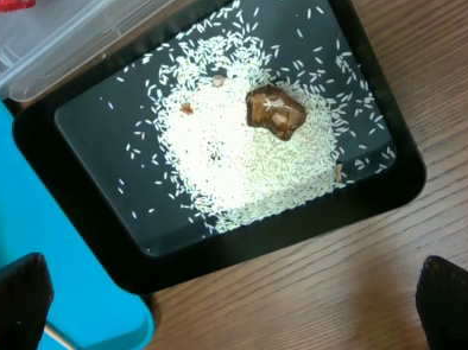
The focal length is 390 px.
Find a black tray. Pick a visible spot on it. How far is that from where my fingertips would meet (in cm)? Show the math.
Where the fingertips would meet: pixel (230, 276), depth ≈ 9.5 cm
Black tray: pixel (146, 268), depth ≈ 36.0 cm
Ahead = object depth − fingertip depth = 36.0 − 9.5 = 26.5 cm
Right of the fingertips ≈ -7.9 cm
Down from the fingertips ≈ 9.1 cm
Total distance = √(ahead² + right² + down²) = √(26.5² + (-7.9)² + 9.1²) = 29.1 cm
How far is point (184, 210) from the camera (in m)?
0.345
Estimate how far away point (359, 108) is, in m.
0.285
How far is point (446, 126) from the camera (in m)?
0.281
